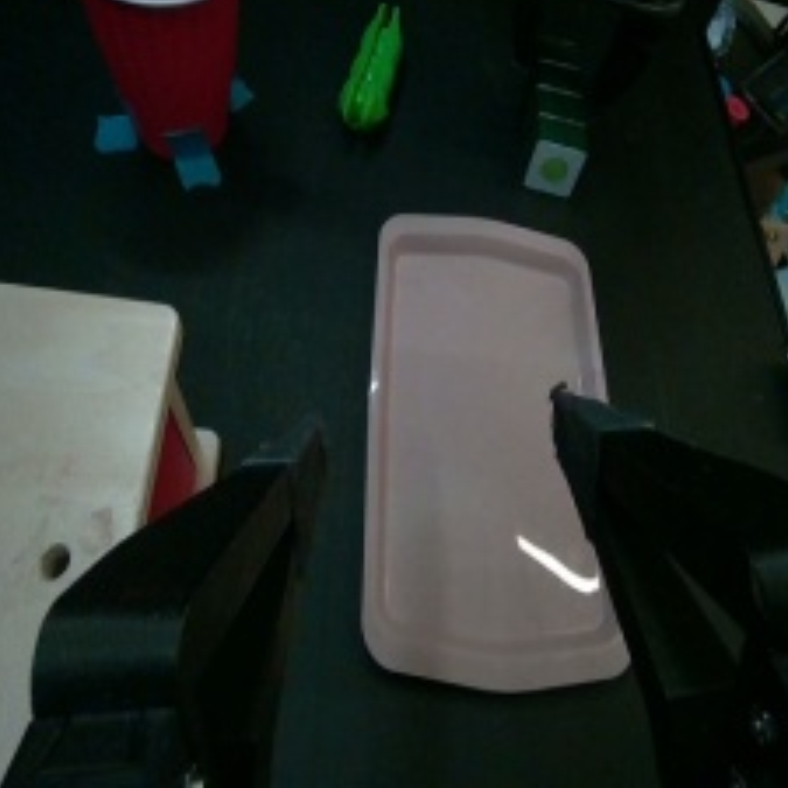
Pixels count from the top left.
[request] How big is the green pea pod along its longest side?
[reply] Roughly 86 millimetres at its longest.
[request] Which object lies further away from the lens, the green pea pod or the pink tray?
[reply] The green pea pod is more distant.
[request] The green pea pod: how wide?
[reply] 27 millimetres or so.
